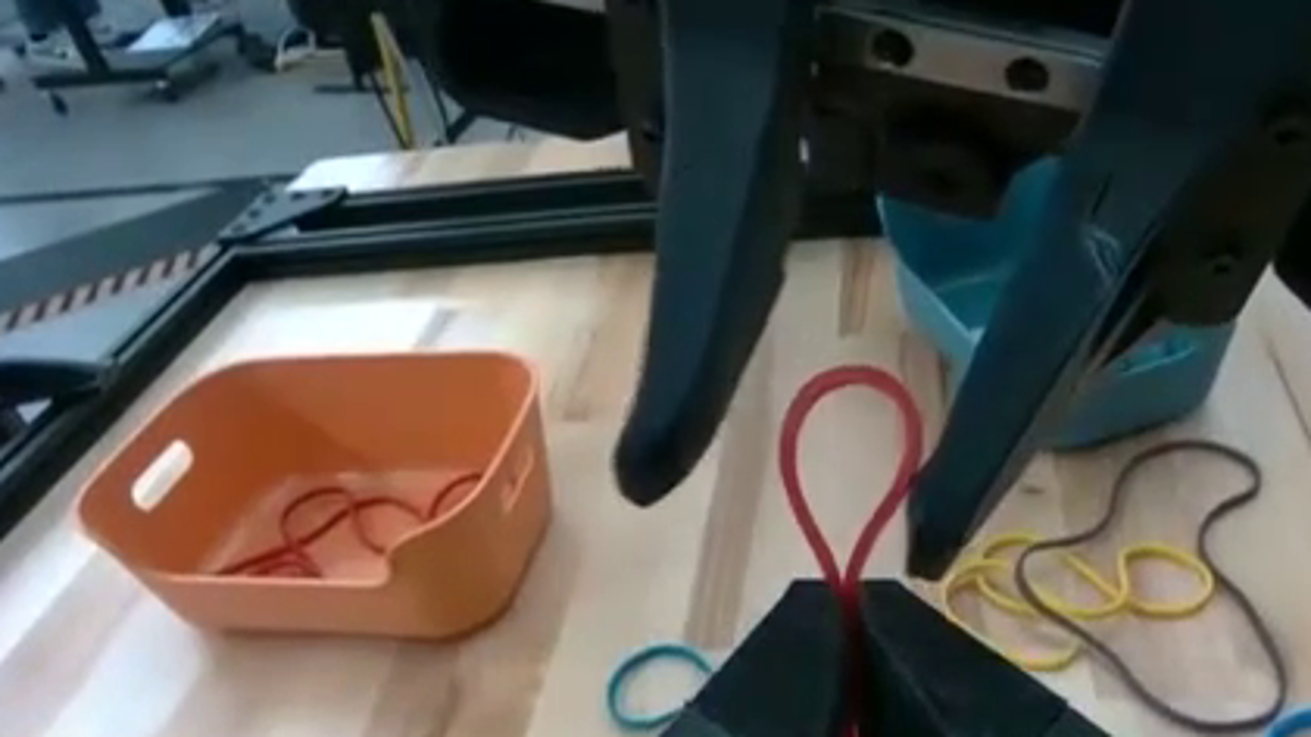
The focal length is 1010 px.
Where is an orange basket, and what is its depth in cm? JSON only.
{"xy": [382, 445], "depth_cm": 41.9}
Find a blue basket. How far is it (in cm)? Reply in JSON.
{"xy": [956, 251], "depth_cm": 47.8}
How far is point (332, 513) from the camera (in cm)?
41.1
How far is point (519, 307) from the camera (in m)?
0.534
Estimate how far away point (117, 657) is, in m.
0.371
